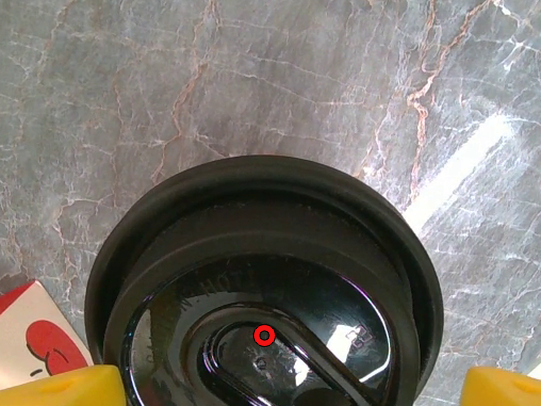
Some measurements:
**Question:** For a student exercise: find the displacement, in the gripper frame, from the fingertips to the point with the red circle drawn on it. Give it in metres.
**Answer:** Left by 0.006 metres, up by 0.009 metres, forward by 0.006 metres

